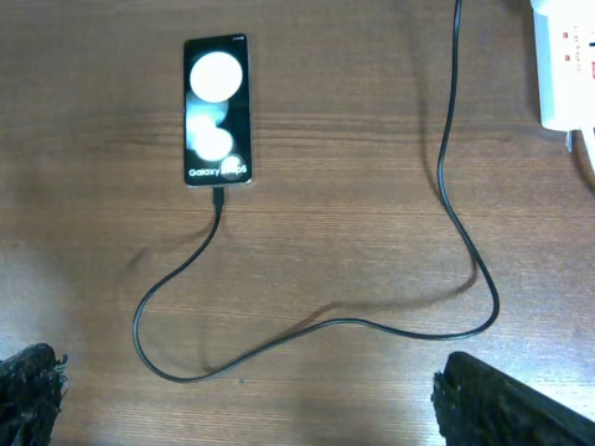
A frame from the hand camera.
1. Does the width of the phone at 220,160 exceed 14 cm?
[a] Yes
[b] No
[b]
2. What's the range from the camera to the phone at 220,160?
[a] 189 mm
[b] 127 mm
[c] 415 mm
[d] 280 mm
[c]
